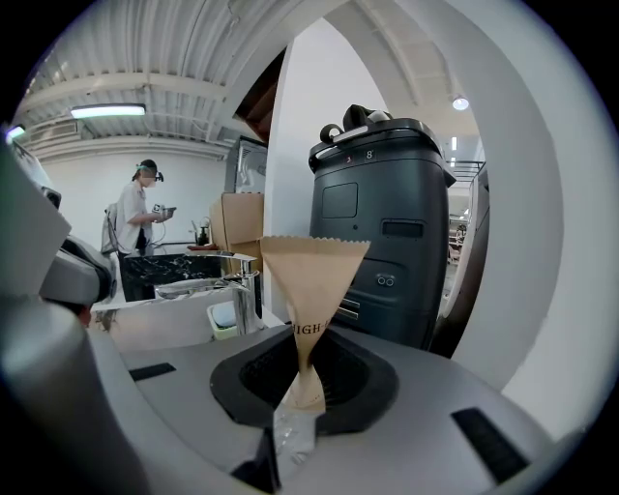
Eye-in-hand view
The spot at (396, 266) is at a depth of 39 cm.
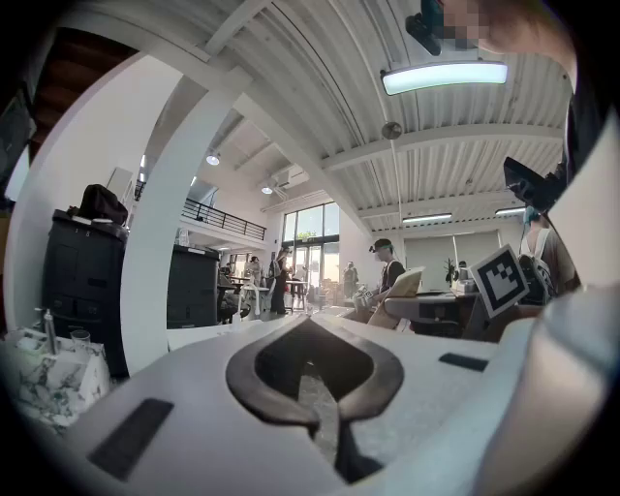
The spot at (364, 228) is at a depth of 383 cm.
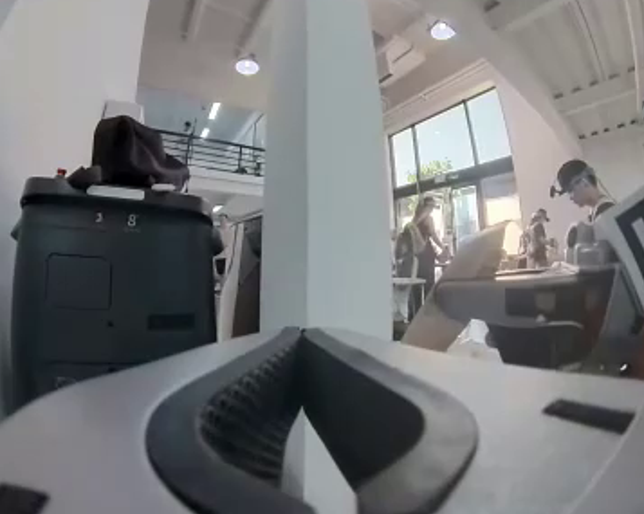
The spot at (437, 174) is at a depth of 572 cm.
